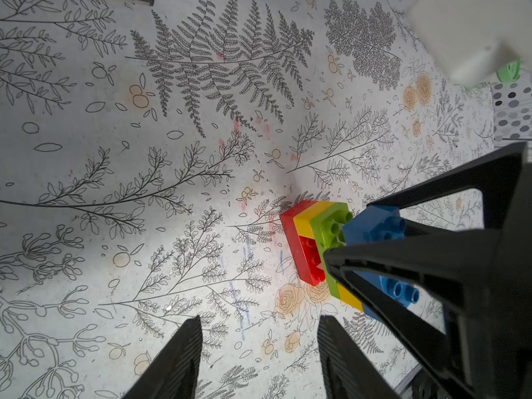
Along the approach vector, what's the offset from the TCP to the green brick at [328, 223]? 3.1 in.
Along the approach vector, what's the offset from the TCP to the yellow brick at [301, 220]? 3.5 in.
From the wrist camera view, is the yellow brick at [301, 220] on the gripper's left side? No.
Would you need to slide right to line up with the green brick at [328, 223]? Yes.
